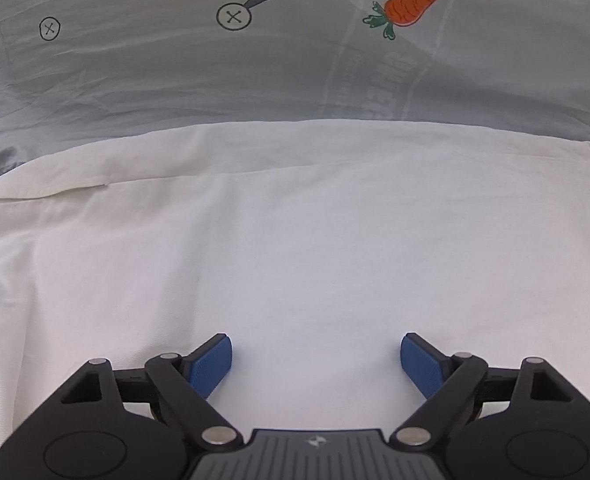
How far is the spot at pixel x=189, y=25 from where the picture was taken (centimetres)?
22.1
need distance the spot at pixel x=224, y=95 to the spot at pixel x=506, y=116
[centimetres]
27.4
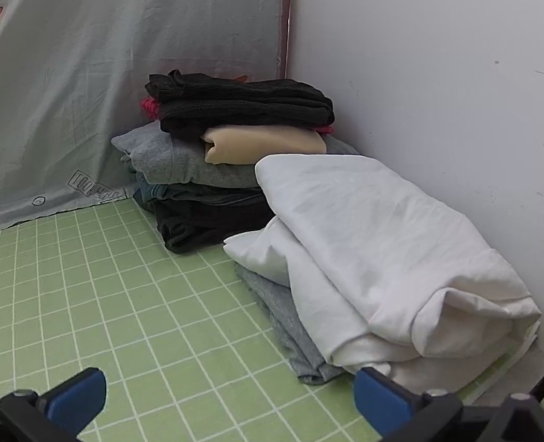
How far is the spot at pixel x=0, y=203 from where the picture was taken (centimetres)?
62.1
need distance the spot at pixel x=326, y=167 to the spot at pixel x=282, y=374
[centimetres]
24.6
